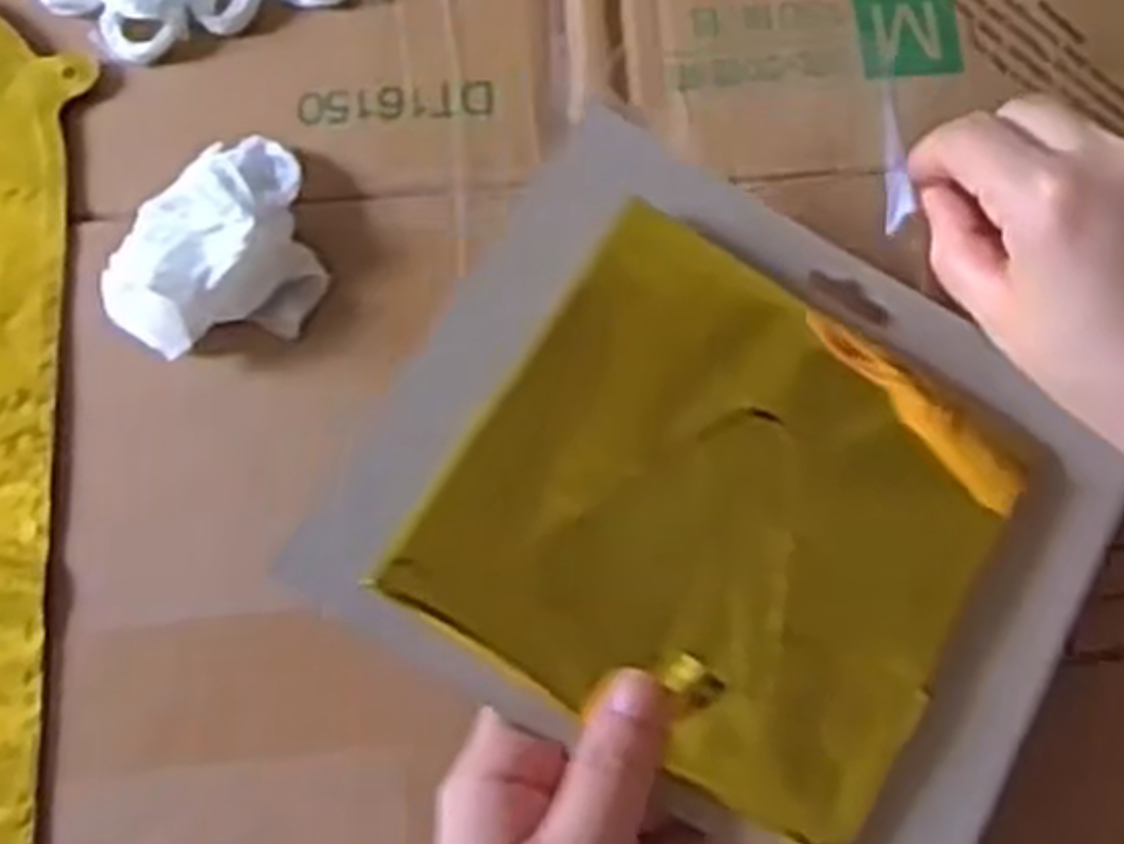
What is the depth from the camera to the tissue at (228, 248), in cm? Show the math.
Opposite edges: (100, 280), (329, 279)
Real size across the view ≈ 7.0 cm
Size in pixels = √((329 − 100)² + (280 − 279)²) = 229 px
Focal length ≈ 1460 px
Depth = focal length × real size / size in pixels = 1460 × 7.0 / 229 = 44.6 cm
